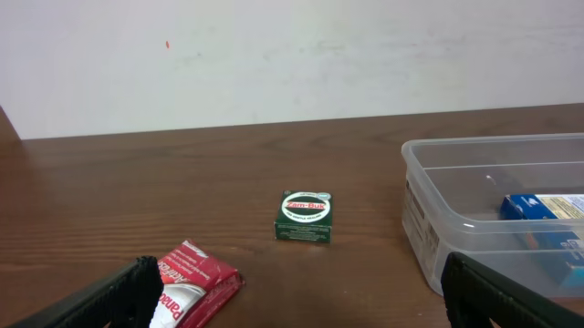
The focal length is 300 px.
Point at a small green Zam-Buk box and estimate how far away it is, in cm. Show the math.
Position in the image: (303, 223)
Edges: (278, 214), (332, 218)
Apparent span = √((332 - 278)² + (218 - 214)²) = 54 px
Actual span ≈ 5.9 cm
Depth = focal length × actual span / apparent span = 300 × 5.9 / 54 = 32.8 cm
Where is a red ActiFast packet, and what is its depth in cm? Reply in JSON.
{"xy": [202, 281], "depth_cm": 24.9}
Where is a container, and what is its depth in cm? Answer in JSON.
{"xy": [467, 171], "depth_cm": 32.5}
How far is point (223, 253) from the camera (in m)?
0.32
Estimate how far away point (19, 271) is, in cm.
31.6
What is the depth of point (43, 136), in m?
0.61
